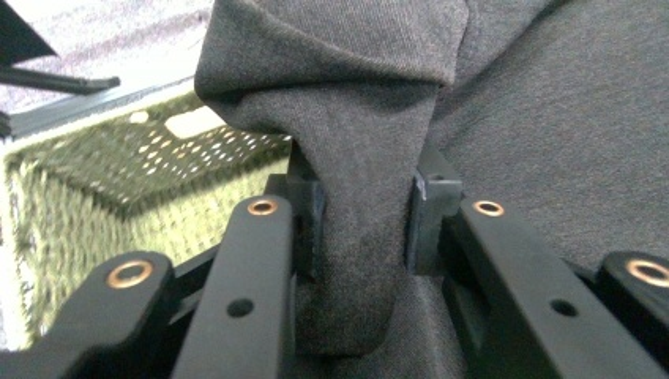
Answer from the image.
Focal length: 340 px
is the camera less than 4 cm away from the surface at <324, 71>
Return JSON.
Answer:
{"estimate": false}
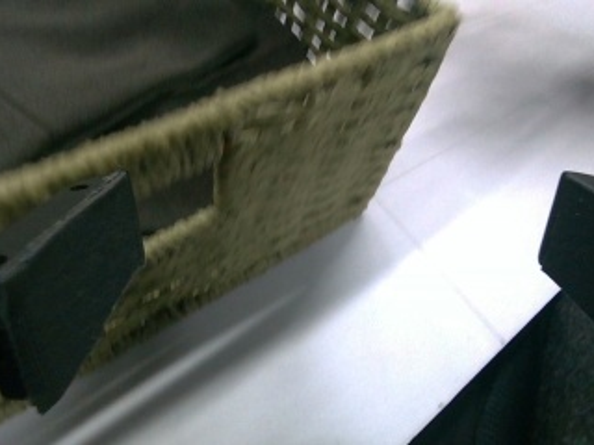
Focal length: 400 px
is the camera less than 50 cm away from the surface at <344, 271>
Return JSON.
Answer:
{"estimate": true}
